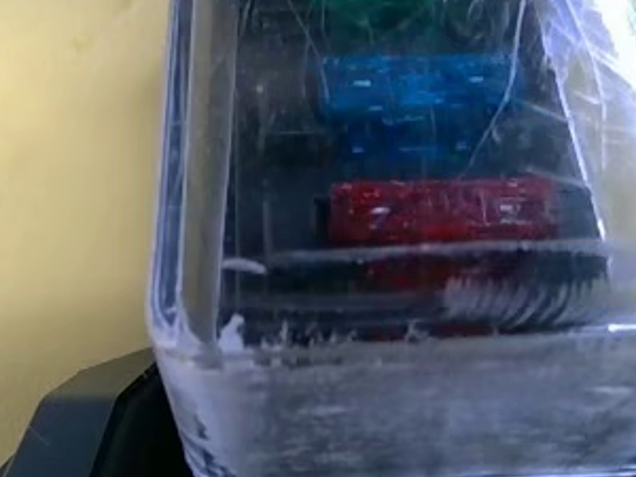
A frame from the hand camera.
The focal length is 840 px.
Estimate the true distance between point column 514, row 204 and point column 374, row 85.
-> 17 millimeters
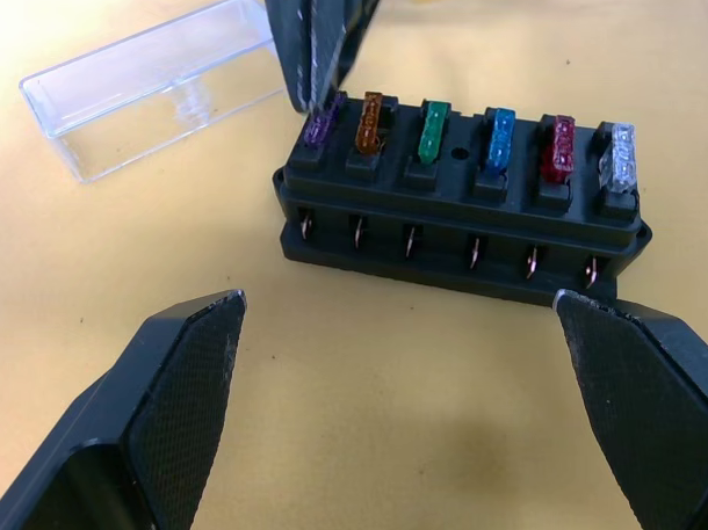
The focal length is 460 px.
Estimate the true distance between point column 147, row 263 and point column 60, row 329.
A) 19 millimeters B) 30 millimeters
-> B
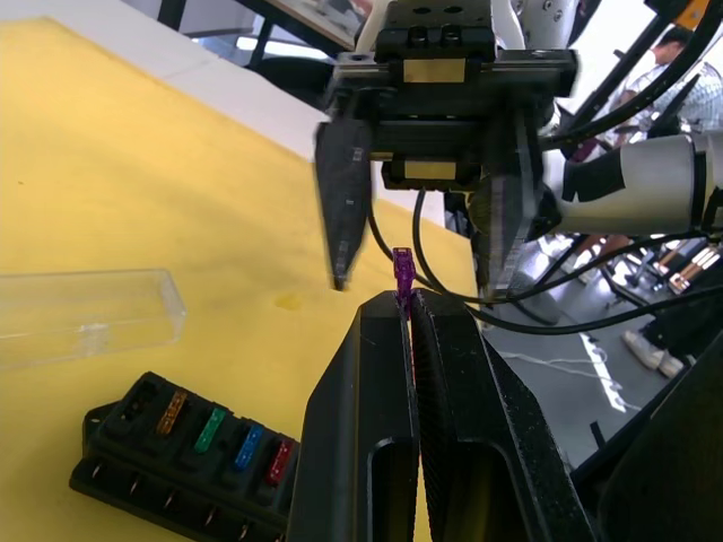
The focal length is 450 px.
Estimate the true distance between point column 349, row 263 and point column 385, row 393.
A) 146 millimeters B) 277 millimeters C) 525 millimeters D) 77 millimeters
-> D
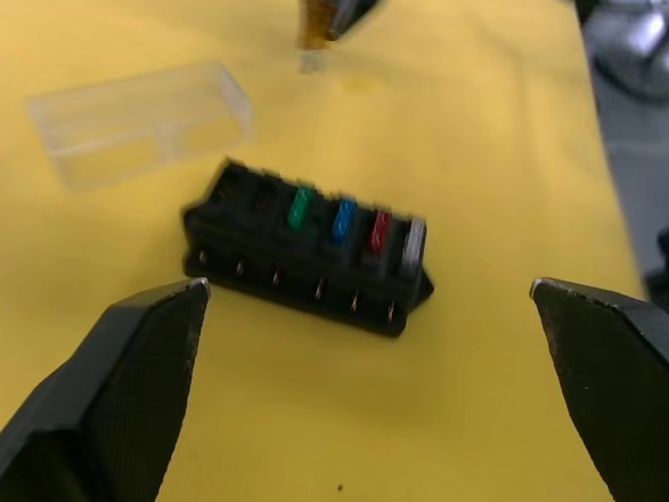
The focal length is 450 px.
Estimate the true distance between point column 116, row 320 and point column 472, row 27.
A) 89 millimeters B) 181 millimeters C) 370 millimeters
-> C
